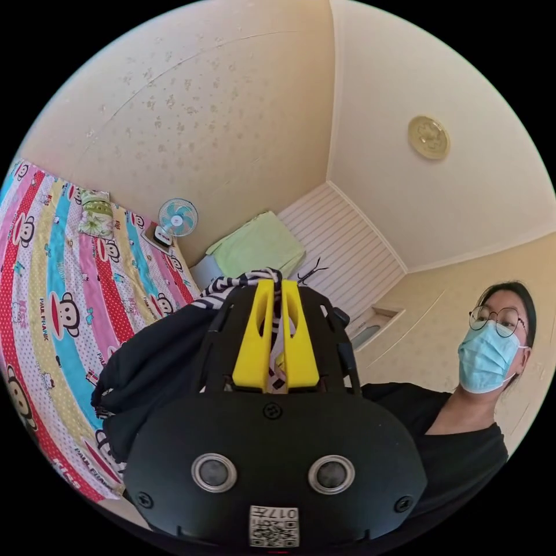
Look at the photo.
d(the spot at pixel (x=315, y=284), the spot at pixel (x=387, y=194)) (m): 1.61
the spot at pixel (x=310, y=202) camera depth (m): 2.49
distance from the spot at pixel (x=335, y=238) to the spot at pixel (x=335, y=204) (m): 0.62
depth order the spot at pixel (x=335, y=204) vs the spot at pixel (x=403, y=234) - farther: spot at pixel (x=335, y=204)
